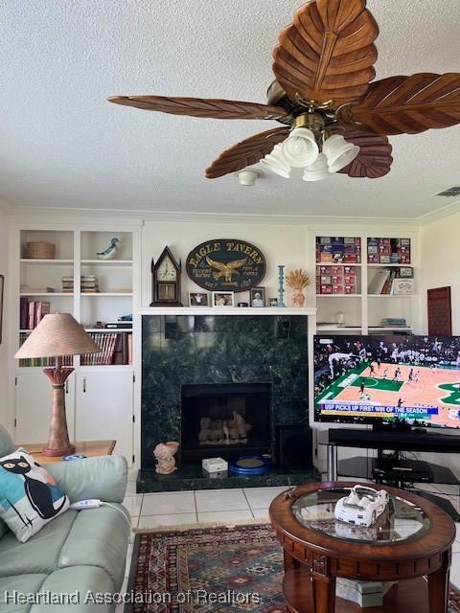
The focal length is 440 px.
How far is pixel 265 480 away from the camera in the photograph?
391 centimetres

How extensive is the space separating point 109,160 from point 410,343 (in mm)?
2750

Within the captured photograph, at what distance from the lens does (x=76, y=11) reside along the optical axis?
146 centimetres

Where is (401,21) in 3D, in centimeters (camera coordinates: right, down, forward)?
(60, -100, 153)

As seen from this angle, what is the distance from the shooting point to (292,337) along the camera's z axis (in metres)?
4.30

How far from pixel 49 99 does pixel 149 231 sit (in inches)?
87.9

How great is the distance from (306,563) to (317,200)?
2.79 metres

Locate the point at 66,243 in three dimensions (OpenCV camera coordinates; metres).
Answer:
(-1.62, -0.62, 4.34)

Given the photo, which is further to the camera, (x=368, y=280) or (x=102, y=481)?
(x=368, y=280)

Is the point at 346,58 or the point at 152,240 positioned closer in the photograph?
the point at 346,58

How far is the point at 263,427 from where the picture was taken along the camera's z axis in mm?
4418

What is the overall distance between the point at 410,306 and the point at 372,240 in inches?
32.0

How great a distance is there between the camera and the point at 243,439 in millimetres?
4398

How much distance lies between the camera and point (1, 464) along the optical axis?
2.12m

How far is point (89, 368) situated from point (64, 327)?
143cm

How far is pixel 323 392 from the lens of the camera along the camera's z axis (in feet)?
12.5

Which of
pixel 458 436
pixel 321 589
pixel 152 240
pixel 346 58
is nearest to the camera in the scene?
pixel 346 58

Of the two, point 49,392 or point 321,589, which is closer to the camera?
point 321,589

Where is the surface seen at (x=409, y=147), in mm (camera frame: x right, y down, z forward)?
(1054, -930, 2562)

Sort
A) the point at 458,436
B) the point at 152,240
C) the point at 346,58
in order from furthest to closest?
the point at 152,240
the point at 458,436
the point at 346,58

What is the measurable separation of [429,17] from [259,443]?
376 cm

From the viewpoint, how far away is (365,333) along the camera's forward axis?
14.6 ft

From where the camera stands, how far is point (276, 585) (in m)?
2.36
